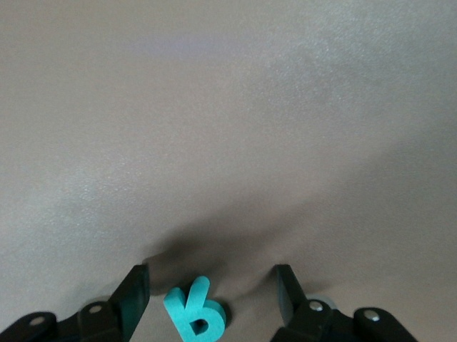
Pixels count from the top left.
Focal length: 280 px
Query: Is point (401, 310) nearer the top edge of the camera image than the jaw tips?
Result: No.
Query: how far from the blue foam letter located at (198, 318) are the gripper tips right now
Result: 1 in.
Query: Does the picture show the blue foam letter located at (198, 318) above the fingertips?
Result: No.
